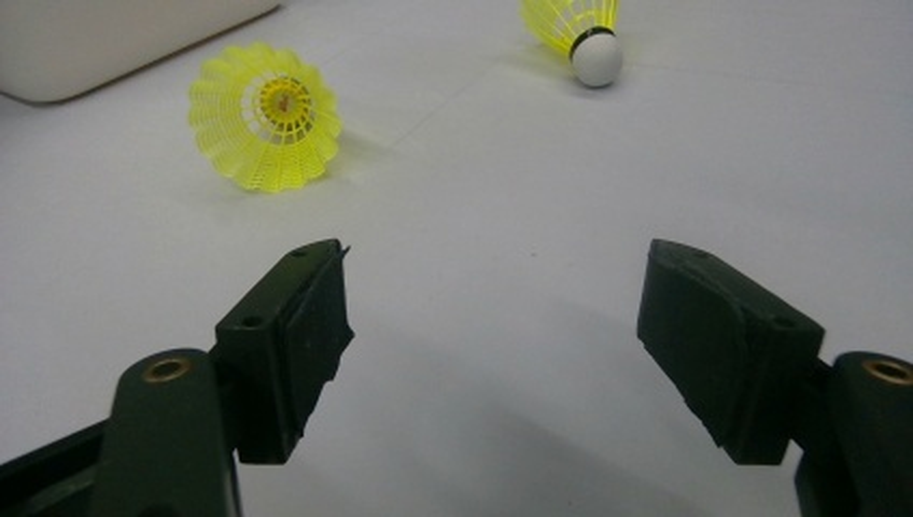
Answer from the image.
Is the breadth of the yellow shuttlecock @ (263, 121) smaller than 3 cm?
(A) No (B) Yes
(A) No
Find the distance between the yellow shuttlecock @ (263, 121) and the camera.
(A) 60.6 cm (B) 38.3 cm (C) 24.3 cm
(C) 24.3 cm
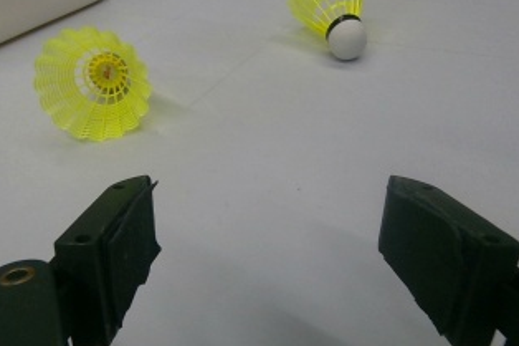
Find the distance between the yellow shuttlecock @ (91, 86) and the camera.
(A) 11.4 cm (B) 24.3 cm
(B) 24.3 cm
